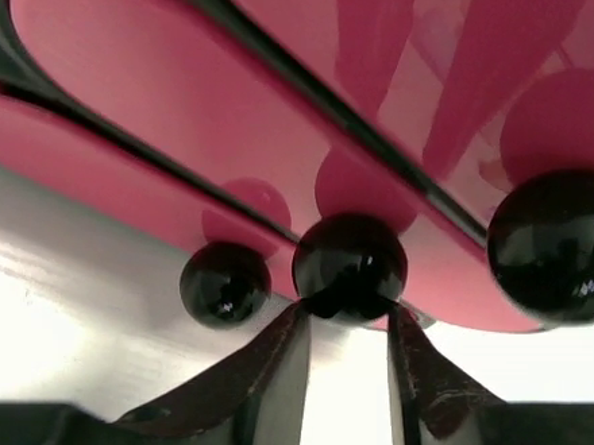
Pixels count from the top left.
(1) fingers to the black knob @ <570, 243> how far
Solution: 73 millimetres
